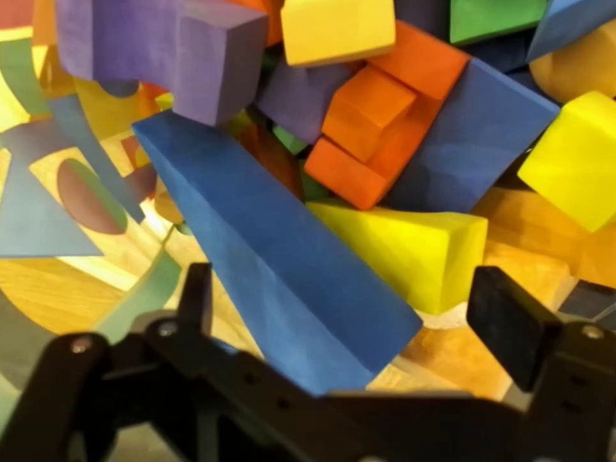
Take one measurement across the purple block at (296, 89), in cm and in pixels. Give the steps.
True size ≈ 2.9 cm
Edges: (270, 75), (328, 106)
Size in the image = sqrt((328 - 270)^2 + (106 - 75)^2) = 66 px
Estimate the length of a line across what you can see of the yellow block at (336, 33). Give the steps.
True size ≈ 3.7 cm
Edges: (283, 33), (394, 33)
Size in the image = 394 - 283 = 111 px
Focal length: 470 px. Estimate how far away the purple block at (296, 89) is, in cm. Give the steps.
Depth = focal length * true size / size in the image = 470 * 2.9 / 66 = 20.7 cm
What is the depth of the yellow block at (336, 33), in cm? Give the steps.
Depth = focal length * true size / size in the image = 470 * 3.7 / 111 = 15.7 cm
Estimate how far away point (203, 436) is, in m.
0.096
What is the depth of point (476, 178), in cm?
19.7
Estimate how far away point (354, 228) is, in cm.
21.0
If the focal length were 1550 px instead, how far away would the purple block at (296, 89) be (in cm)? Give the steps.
Depth = focal length * true size / size in the image = 1550 * 2.9 / 66 = 68.1 cm
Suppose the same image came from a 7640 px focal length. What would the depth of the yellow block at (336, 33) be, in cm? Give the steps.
Depth = focal length * true size / size in the image = 7640 * 3.7 / 111 = 254.7 cm
